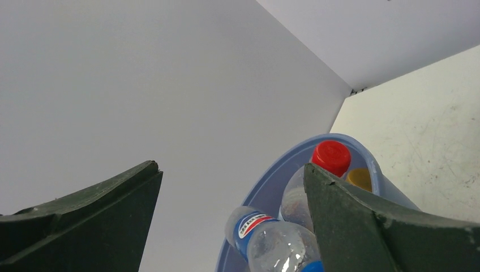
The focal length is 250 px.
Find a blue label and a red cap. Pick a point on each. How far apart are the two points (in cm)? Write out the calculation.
Blue label: at (245, 226), depth ≈ 25.8 cm
Red cap: at (330, 157), depth ≈ 20.8 cm
Offset in the image plane ≈ 10.4 cm
Depth offset = 25.8 − 20.8 = 5.0 cm
Total distance = √(offset in the image plane² + depth offset²) = √(10.4² + 5.0²) = 11.5 cm
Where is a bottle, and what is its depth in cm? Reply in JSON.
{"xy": [275, 243], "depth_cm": 20.1}
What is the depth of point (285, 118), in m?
0.801
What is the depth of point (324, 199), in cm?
11.1
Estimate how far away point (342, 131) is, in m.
0.793
